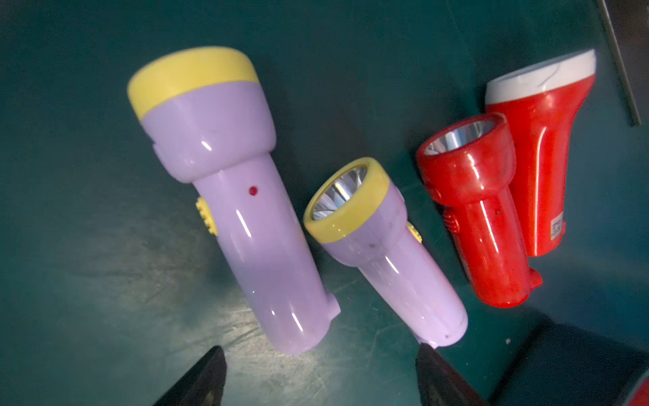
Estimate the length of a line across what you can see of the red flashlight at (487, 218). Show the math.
Physical size ≈ 11.7 cm
Endpoints: (456, 123), (516, 305)
Apparent size = √((516 - 456)² + (305 - 123)²) = 192 px
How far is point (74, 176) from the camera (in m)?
0.097
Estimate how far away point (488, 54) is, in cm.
15.0
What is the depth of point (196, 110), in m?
0.074
